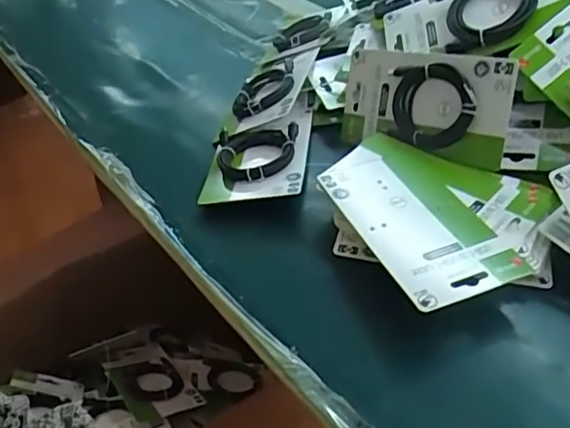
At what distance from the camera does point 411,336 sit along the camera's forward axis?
19.17 inches

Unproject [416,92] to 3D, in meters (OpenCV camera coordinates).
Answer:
(0.132, -0.121, 0.596)

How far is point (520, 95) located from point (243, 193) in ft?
0.90

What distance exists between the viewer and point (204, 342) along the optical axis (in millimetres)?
1015

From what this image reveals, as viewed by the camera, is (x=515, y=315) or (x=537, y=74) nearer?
(x=515, y=315)

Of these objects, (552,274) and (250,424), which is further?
(250,424)

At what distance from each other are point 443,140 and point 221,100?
38.5 centimetres

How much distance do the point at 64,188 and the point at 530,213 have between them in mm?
1330

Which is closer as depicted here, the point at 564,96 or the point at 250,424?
the point at 564,96

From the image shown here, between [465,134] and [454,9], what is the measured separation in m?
0.15

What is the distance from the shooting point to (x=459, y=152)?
56.6cm

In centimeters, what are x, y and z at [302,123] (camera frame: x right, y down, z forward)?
(1.9, -10.1, 66.1)

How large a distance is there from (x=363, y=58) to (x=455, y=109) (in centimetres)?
12.5

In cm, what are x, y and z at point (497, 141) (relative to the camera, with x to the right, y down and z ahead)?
(19.4, -6.6, 54.5)

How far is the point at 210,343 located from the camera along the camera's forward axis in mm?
1015

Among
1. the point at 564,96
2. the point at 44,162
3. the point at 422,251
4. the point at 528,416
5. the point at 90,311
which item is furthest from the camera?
the point at 44,162

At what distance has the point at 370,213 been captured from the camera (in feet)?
1.67

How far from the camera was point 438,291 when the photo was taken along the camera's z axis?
440mm

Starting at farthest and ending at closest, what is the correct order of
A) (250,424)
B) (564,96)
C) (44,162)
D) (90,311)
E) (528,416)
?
(44,162)
(90,311)
(250,424)
(564,96)
(528,416)

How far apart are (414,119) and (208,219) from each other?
0.23 metres

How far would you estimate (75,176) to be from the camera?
5.087 feet

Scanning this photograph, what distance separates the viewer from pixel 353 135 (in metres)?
0.65

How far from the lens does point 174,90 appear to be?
2.532 feet
